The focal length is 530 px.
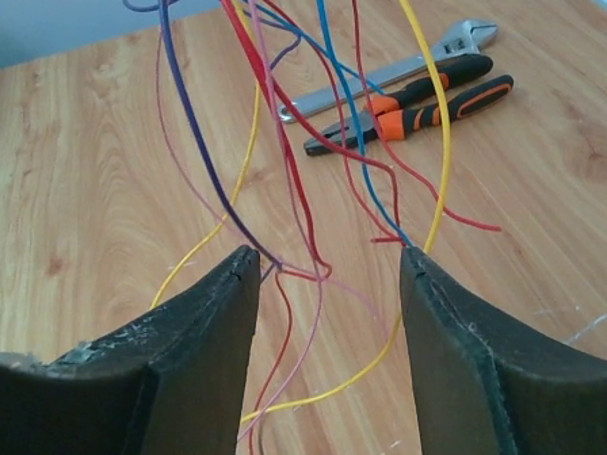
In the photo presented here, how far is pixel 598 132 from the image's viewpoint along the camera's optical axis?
0.427 metres

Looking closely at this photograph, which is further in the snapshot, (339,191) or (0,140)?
(0,140)

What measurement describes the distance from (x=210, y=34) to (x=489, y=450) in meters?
0.628

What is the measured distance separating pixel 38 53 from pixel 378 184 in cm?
52.4

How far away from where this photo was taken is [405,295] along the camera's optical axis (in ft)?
0.453

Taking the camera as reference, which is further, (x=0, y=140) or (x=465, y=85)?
(x=0, y=140)

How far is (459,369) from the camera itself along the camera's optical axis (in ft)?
0.262

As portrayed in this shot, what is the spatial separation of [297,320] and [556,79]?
33.7 cm

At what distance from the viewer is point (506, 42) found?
52.6 centimetres

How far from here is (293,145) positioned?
0.474 m

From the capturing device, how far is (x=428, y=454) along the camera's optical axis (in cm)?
10.8

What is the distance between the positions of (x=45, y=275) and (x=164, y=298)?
106 millimetres

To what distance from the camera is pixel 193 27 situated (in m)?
0.637

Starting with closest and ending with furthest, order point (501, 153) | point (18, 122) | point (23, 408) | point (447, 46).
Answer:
point (23, 408) → point (501, 153) → point (447, 46) → point (18, 122)

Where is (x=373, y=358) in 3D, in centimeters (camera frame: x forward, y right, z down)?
(33.7, 4.4, 8.2)

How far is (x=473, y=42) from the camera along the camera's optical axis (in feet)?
1.673

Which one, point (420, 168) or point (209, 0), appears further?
point (209, 0)

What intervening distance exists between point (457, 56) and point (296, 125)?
6.90 inches

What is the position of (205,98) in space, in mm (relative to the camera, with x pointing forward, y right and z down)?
(540, -101, -133)

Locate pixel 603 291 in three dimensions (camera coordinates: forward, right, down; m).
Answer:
(0.338, 0.198, 0.042)

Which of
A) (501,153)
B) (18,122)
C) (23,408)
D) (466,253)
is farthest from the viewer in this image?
(18,122)

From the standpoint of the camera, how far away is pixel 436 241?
1.261ft

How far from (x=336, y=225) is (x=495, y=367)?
0.342 m
